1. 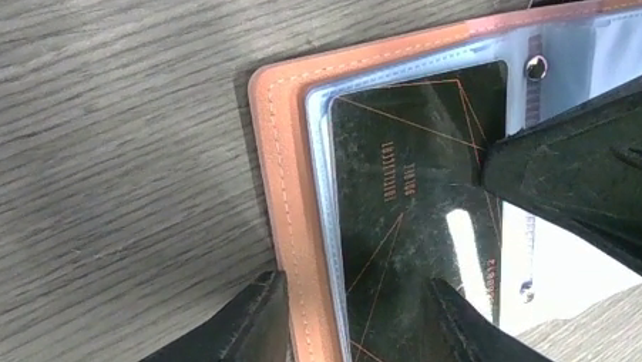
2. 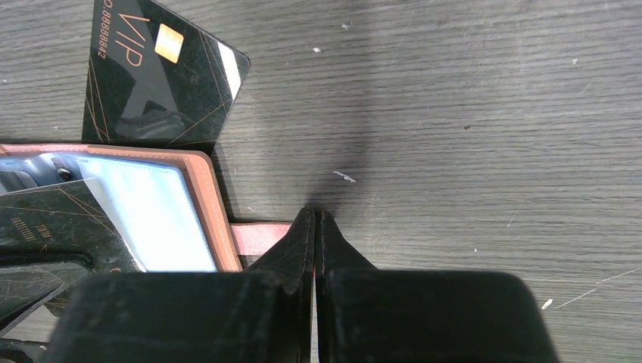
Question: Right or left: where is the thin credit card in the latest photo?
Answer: left

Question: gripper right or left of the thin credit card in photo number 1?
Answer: left

